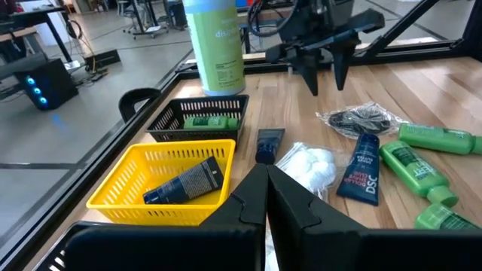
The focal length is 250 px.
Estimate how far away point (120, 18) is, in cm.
615.4
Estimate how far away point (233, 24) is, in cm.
49.8
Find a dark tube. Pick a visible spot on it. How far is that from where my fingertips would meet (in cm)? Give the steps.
Where the fingertips would meet: pixel (265, 180), depth ≈ 11.0 cm
Dark tube: pixel (187, 183), depth ≈ 31.3 cm
Ahead = object depth − fingertip depth = 31.3 − 11.0 = 20.3 cm
Right of the fingertips ≈ -8.1 cm
Down from the fingertips ≈ 3.9 cm
Straight-line distance = √(ahead² + right² + down²) = √(20.3² + (-8.1)² + 3.9²) = 22.2 cm
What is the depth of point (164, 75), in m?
3.359
